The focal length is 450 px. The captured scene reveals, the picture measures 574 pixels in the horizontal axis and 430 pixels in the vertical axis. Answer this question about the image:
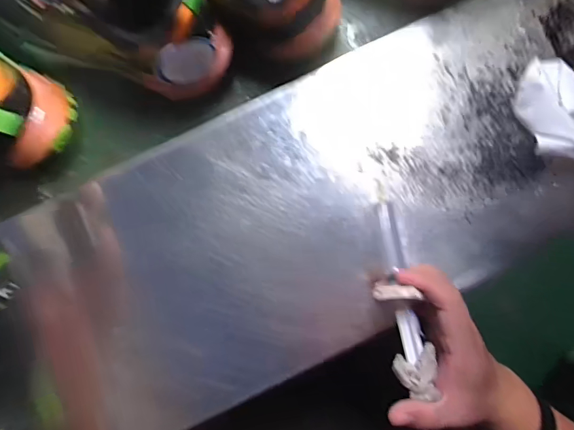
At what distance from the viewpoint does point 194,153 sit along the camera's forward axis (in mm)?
424

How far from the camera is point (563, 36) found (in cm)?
39.0

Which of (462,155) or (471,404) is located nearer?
(471,404)

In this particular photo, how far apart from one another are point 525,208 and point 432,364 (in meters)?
0.183

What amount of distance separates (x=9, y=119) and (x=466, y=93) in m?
0.377

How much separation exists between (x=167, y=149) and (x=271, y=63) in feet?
0.420

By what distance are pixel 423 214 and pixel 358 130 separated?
160mm

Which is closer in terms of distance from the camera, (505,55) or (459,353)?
(459,353)

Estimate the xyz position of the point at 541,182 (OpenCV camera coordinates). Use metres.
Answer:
(0.232, -0.030, 0.401)

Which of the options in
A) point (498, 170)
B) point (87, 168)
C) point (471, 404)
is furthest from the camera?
point (87, 168)

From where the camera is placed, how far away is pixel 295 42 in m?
0.414

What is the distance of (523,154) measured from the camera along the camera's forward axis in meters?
0.397

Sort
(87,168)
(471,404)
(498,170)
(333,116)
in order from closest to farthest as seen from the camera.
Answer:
1. (471,404)
2. (498,170)
3. (87,168)
4. (333,116)

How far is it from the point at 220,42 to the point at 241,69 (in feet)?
0.171

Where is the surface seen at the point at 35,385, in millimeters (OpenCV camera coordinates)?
(-244, 167, 457)

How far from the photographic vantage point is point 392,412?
0.302m

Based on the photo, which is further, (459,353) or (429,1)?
(429,1)

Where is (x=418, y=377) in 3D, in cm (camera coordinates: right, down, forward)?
(9.1, 11.2, 30.8)

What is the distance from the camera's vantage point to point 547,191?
401mm

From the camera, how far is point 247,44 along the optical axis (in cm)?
42.4

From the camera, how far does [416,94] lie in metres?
0.460

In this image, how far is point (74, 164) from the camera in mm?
453
